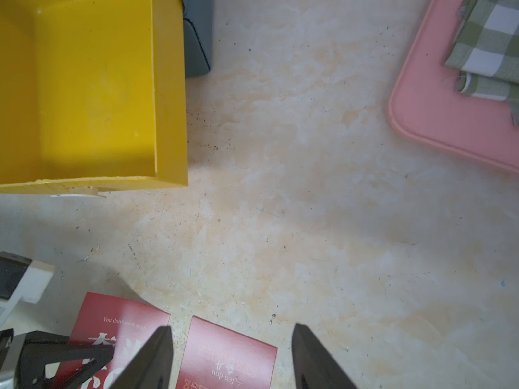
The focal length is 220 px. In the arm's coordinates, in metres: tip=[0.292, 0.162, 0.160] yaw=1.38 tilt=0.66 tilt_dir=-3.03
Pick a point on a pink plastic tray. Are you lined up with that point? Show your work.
Pink plastic tray: at (453, 122)
Spot straight below the gripper: (265, 279)
Error right in the picture ≈ 0.185 m
Error up in the picture ≈ 0.148 m
Picture right, in the arm's axes = (cos(yaw), sin(yaw)) = (cos(1.38), sin(1.38)) = (0.190, 0.982)
Picture up, in the arm's axes = (-sin(yaw), cos(yaw)) = (-0.982, 0.190)
Move = error right × picture right + error up × picture up = 0.185 × (0.190, 0.982) + 0.148 × (-0.982, 0.190) = (-0.110, 0.210) m
New position = tip + move = (0.292, 0.162) + (-0.110, 0.210) = (0.182, 0.372) m
Distance to move = √((-0.110)² + 0.210²) = 0.237 m
Lined up (within 0.02 m)? 0.237 ≥ 0.02, so no
